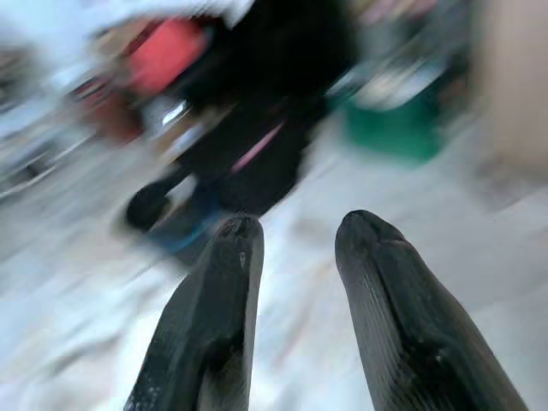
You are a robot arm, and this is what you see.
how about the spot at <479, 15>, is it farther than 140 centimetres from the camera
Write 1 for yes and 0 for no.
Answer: 0
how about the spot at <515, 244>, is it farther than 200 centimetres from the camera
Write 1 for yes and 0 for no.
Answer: 0
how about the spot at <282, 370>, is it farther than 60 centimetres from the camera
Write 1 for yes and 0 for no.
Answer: 1
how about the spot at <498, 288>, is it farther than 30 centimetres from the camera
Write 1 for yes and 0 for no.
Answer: 1
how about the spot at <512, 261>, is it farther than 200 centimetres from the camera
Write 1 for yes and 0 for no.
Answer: 0
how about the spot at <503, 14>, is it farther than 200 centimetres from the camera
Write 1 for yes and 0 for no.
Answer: 0
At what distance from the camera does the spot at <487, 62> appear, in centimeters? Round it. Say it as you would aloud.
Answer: Eighty-eight centimetres.
